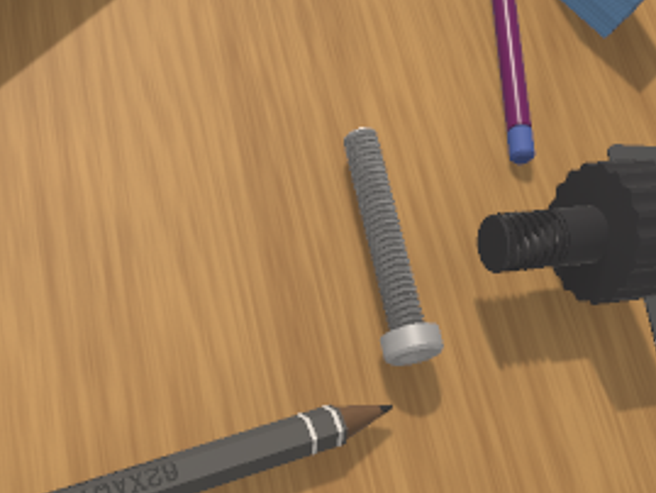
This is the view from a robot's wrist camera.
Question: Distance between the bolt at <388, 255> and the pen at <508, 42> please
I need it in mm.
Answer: approx. 93 mm

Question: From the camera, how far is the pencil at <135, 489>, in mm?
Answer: approx. 175 mm

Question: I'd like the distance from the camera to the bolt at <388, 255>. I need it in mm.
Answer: approx. 219 mm

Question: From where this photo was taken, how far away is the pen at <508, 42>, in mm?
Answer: approx. 273 mm

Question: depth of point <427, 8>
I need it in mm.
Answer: approx. 279 mm

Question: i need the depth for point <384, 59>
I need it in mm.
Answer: approx. 264 mm

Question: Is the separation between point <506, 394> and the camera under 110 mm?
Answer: no

